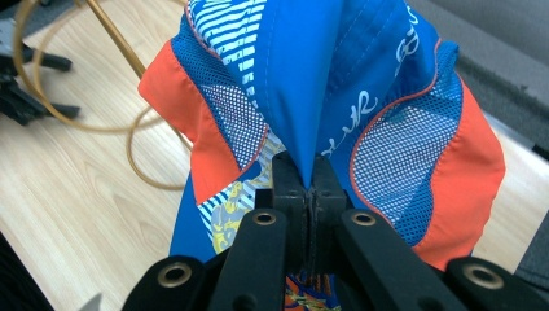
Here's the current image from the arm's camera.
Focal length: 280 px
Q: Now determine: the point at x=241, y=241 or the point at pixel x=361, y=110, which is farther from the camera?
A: the point at pixel x=361, y=110
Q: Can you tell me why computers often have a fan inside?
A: A fan moves air over the hot parts to keep them from overheating.
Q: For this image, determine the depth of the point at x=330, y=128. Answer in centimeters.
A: around 11.5 centimeters
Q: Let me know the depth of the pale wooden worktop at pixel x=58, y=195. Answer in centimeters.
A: around 38.3 centimeters
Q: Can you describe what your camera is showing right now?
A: My black gripper is holding up a colourful piece of fabric, with blue, orange and mesh sections, above a pale wood-grain surface.
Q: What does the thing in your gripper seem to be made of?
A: Fabric, with some mesh
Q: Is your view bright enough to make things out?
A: Yes, the scene is well lit and the main things are easy to make out.
